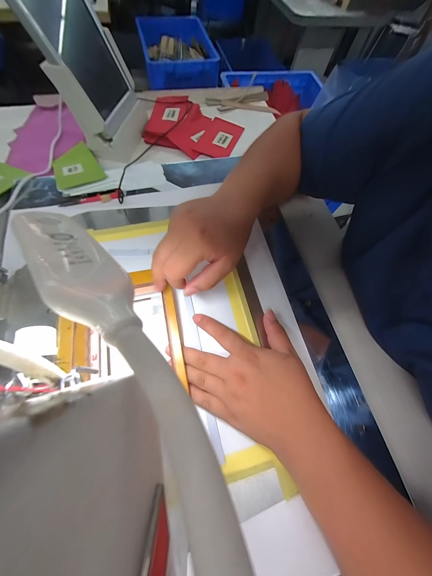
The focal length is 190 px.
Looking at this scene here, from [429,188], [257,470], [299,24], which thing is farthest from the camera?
[299,24]

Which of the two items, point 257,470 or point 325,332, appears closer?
point 257,470

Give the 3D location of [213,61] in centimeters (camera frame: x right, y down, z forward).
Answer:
(-1.3, -115.0, 94.8)

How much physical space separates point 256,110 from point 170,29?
136.4 centimetres

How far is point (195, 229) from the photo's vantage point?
0.18 meters

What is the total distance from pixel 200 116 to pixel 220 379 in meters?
0.58

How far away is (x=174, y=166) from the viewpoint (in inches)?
14.77

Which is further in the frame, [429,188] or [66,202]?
[66,202]

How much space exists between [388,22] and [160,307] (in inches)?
106.45

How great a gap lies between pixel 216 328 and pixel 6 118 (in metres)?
0.68

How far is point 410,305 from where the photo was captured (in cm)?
21.0

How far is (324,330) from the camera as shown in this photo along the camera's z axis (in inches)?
14.40

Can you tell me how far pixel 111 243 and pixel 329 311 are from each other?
14.33 inches

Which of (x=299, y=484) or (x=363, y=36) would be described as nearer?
(x=299, y=484)

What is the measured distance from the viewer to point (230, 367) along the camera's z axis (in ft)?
0.70

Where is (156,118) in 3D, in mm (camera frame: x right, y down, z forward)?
(-139, -396, 435)

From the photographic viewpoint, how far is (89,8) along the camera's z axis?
0.30m

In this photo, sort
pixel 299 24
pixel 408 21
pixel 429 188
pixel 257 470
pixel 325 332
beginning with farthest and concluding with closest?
pixel 408 21
pixel 299 24
pixel 325 332
pixel 257 470
pixel 429 188

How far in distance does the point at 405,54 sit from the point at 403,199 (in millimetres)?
2176

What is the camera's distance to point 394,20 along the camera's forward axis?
4.556ft

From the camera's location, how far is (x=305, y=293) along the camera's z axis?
0.40 metres

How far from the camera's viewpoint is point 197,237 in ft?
0.58

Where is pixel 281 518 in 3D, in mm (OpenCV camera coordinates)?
(78, 275, 222)
